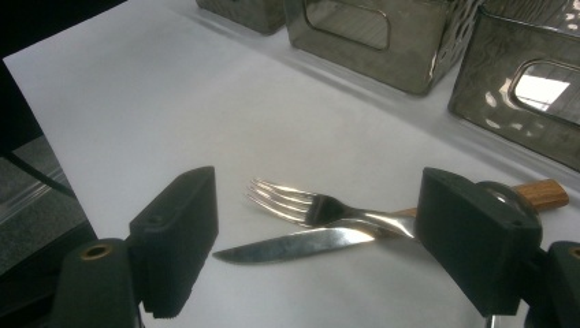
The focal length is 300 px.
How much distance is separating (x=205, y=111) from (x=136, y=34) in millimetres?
204

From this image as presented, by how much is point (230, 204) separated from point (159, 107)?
0.141m

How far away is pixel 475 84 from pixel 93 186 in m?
0.290

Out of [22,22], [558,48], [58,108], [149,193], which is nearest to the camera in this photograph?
[558,48]

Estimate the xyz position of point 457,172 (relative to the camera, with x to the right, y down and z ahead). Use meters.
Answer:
(0.109, 0.006, 0.192)

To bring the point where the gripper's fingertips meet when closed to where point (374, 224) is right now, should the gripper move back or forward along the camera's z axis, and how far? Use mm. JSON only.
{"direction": "forward", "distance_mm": 60}

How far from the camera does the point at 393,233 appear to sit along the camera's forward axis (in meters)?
0.170

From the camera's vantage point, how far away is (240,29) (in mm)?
346

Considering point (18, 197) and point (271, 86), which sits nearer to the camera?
point (271, 86)

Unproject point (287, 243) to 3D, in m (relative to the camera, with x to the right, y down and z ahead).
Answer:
(-0.001, 0.048, 0.180)

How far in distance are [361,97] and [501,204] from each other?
0.184 meters

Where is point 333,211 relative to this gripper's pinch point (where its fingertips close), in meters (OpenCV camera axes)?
(0.018, 0.023, 0.072)

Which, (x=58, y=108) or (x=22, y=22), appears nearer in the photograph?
(x=58, y=108)

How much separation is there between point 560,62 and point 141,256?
20.1cm

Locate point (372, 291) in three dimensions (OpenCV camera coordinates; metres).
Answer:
(0.045, 0.069, 0.159)

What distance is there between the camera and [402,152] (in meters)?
0.209

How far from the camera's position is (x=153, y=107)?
0.938ft

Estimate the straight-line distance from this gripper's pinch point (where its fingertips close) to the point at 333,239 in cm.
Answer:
7.7

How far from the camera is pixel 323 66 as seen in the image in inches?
11.03

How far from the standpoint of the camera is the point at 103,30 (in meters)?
0.403

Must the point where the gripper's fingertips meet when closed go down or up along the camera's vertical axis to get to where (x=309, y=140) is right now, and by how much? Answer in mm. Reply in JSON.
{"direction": "up", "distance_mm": 25}

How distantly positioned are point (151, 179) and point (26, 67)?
0.980ft

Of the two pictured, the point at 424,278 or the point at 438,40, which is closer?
the point at 424,278

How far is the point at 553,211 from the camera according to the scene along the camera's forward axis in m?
0.168

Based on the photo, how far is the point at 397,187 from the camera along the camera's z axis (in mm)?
193

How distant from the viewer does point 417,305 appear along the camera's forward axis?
0.499 ft

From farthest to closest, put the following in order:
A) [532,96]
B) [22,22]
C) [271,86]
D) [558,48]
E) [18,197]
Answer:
1. [18,197]
2. [22,22]
3. [271,86]
4. [532,96]
5. [558,48]
